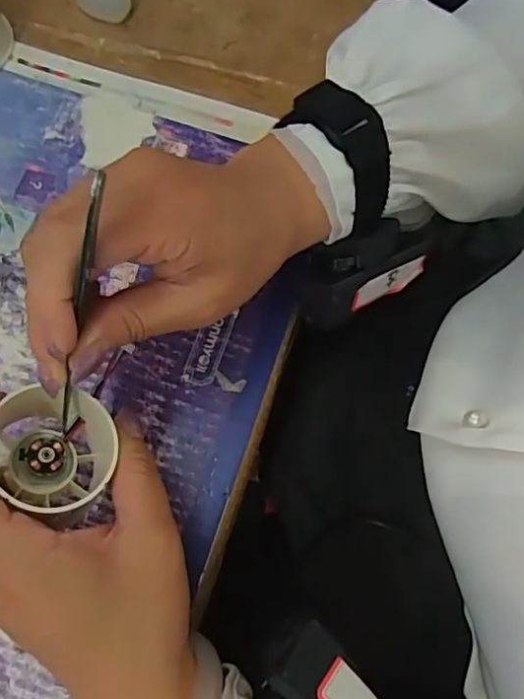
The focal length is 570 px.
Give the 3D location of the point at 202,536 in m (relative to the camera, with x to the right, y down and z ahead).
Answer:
(-0.030, 0.091, 0.273)

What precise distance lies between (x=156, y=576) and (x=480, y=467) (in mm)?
135

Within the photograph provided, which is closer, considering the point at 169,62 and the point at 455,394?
the point at 455,394

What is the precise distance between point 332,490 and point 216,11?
0.996 feet

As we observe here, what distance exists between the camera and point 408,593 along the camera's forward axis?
12.55 inches

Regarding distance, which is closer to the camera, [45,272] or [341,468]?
[45,272]

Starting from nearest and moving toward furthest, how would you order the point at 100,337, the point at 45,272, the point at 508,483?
the point at 45,272
the point at 100,337
the point at 508,483

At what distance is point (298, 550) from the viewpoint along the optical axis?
12.86 inches

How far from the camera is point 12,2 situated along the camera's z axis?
1.161 feet

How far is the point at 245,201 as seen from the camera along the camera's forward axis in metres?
0.212

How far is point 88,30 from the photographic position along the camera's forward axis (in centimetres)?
35.6

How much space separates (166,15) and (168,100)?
65mm

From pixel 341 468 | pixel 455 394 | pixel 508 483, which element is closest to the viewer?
pixel 508 483

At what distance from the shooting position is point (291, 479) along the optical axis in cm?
32.6

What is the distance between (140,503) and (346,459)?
0.137 m

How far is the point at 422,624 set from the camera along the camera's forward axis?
1.045ft

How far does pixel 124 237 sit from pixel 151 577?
4.77 inches

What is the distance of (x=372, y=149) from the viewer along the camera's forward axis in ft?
0.852

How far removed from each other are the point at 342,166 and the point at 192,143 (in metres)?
0.119

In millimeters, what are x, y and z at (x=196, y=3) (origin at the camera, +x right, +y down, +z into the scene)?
(-43, -217, 369)

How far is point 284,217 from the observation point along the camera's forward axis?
9.16 inches

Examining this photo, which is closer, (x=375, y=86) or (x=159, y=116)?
(x=375, y=86)

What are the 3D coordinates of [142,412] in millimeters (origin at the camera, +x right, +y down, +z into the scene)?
(-62, 33, 288)
